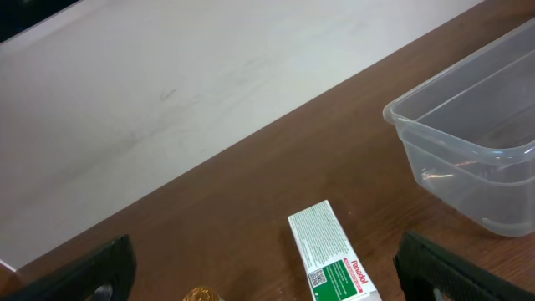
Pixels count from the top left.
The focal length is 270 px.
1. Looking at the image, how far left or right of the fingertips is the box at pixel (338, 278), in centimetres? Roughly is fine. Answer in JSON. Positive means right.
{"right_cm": 6}
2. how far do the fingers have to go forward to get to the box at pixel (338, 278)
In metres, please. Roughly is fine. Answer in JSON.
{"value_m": 0.09}
